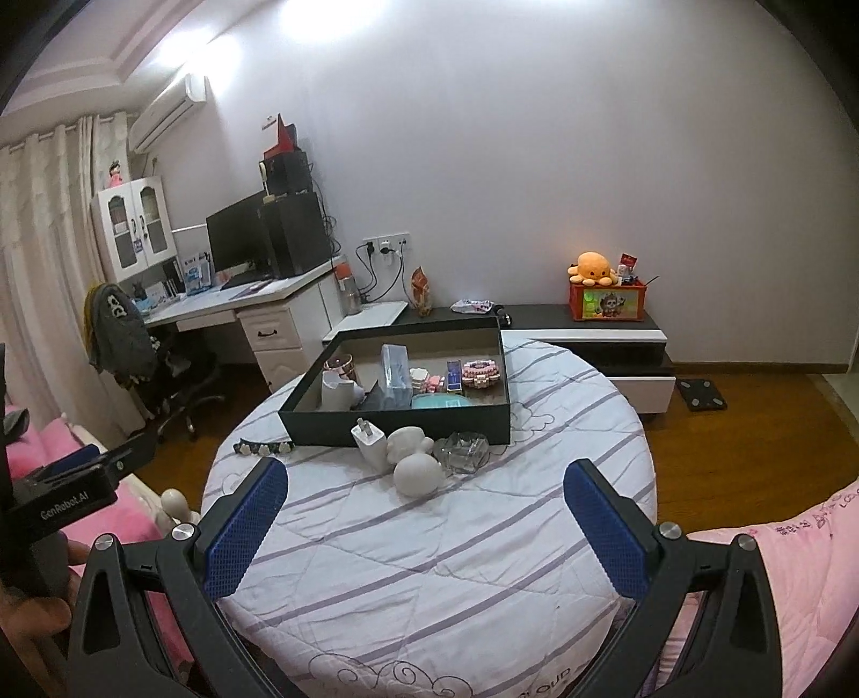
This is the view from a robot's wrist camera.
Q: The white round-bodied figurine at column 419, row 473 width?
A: 4.8cm.
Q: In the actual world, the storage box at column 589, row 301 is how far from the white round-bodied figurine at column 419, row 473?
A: 121.3cm.
